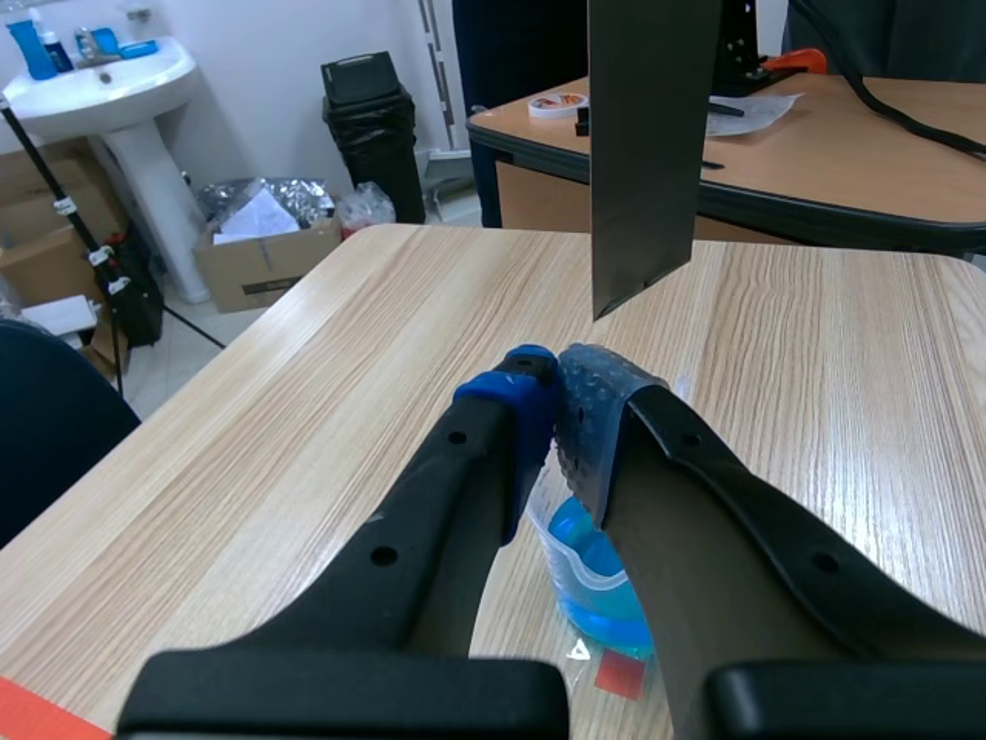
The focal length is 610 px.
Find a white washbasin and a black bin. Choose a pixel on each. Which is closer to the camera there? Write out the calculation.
White washbasin: pixel (102, 85), depth ≈ 186.6 cm
Black bin: pixel (370, 108), depth ≈ 208.7 cm
Comparison: 186.6 < 208.7
Closer to the camera: white washbasin
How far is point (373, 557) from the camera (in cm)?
7.0
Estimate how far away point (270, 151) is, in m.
2.27
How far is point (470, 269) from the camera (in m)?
0.59
